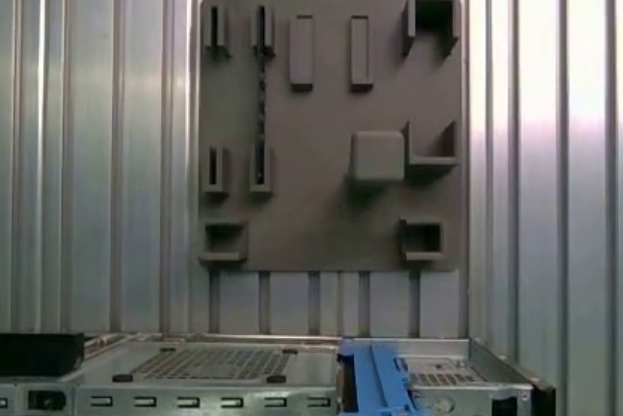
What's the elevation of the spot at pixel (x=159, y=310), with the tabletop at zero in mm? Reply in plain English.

It's 0 millimeters up.

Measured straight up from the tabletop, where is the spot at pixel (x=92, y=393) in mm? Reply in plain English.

Its height is 171 millimeters.

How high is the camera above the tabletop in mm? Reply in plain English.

It's 471 millimeters up.

